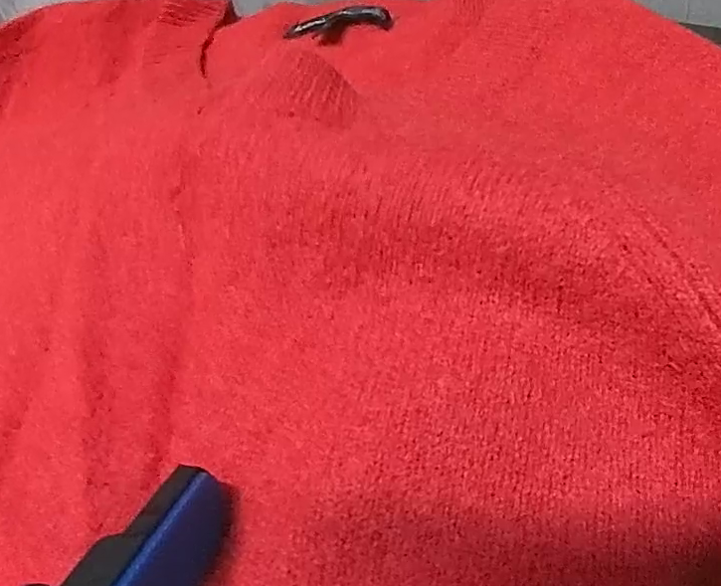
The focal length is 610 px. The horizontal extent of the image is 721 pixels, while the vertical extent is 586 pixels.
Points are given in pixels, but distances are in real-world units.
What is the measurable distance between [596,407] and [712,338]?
0.027 meters

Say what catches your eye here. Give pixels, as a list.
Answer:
- red knitted sweater (480, 289)

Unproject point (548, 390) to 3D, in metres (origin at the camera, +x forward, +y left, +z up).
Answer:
(0.112, -0.036, -0.019)

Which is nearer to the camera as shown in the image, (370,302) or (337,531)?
(337,531)

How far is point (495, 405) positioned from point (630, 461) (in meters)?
0.028

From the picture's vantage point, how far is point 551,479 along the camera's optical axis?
10.2 cm

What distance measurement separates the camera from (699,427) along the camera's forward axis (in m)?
0.101

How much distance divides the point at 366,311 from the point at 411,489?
0.043 metres

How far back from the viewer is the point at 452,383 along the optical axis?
4.60 inches

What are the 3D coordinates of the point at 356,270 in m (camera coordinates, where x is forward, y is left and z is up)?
(0.140, 0.001, 0.005)

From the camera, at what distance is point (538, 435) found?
4.22 inches

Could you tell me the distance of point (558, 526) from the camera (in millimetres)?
97

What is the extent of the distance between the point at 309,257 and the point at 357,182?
2.1 centimetres

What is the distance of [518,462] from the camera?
10.5cm

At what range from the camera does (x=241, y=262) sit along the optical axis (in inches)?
5.85

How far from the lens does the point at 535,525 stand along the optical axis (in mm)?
97
